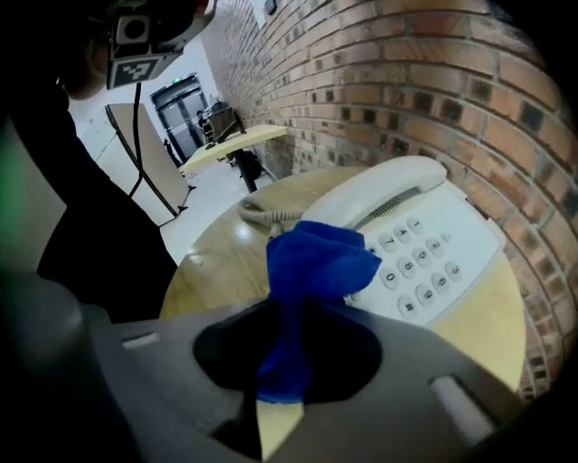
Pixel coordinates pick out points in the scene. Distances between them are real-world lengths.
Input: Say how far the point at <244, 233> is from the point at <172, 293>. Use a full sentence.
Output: Measured point to point, the point at <244, 233> and the point at <172, 293> are 147 millimetres apart.
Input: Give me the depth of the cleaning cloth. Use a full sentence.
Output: The cleaning cloth appears at a camera distance of 101 millimetres.
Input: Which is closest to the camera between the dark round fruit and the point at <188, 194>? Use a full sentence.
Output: I can't spot any dark round fruit.
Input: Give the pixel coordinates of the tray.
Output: I don't see any tray in this image.
